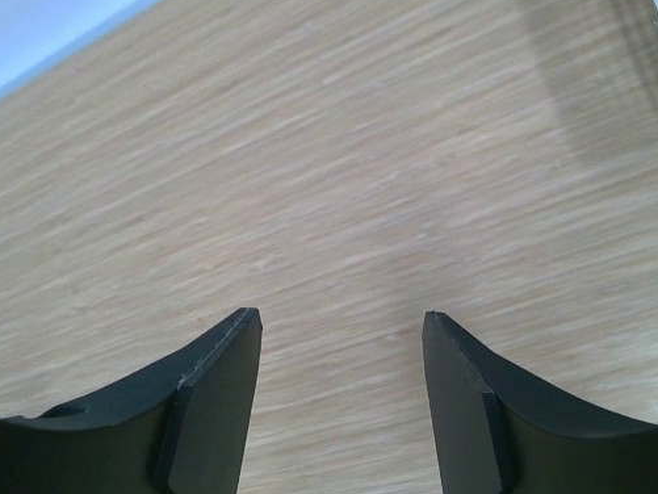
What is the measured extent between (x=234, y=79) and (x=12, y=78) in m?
0.27

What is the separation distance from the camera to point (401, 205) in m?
0.29

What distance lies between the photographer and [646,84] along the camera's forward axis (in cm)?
25.0

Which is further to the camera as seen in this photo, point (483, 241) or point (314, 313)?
point (314, 313)

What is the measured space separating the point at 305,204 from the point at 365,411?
129mm

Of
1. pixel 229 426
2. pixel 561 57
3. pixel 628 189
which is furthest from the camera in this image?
pixel 561 57

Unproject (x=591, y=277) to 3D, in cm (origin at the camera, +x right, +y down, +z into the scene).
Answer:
(12.4, 1.5, 23.7)

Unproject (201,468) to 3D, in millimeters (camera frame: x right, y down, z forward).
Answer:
(-23, 41, 93)

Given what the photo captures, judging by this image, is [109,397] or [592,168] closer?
[109,397]

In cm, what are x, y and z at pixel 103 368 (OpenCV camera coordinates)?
(-15.5, 8.3, 35.4)

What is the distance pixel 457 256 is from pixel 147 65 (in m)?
0.30

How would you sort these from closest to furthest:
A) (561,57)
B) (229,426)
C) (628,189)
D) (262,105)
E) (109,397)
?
(109,397) < (229,426) < (628,189) < (561,57) < (262,105)

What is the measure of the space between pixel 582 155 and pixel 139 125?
317mm

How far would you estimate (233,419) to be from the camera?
11.7 centimetres

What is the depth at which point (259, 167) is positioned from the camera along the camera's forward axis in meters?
0.34

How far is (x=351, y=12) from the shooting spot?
346 millimetres

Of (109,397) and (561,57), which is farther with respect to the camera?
(561,57)

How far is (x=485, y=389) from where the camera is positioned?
8.6 cm

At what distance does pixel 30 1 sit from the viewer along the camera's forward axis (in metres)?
0.45

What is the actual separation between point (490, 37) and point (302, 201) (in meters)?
0.14

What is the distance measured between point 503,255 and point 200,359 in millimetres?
193

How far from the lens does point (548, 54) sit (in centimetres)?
27.7

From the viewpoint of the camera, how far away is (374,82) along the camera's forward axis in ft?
1.06
